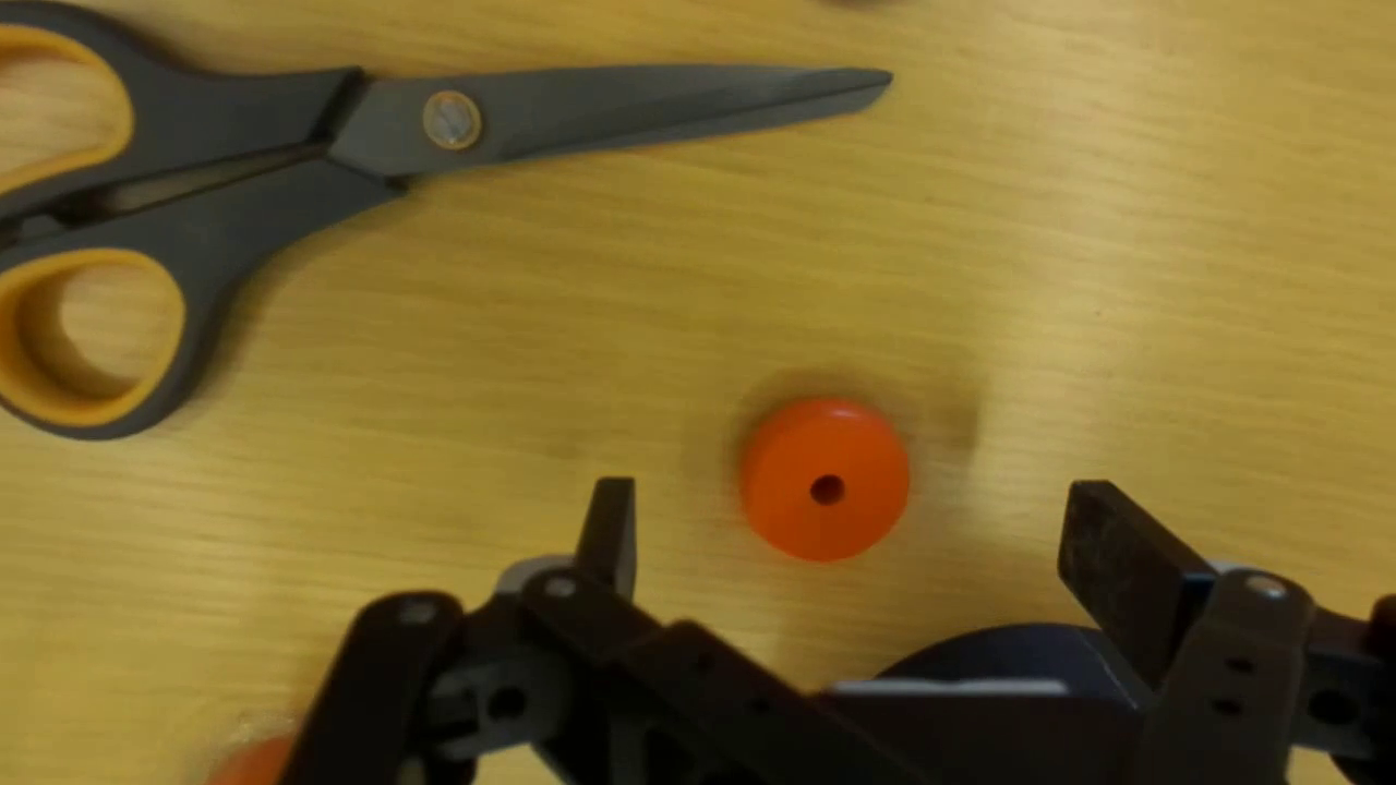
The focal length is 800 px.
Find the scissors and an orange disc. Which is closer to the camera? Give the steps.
Scissors: at (371, 132), depth ~ 14.4 cm
Orange disc: at (826, 472), depth ~ 17.2 cm
Depths: 14.4 < 17.2
Closer: scissors
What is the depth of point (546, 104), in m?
0.146
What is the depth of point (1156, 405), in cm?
18.2
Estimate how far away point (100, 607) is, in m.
0.182
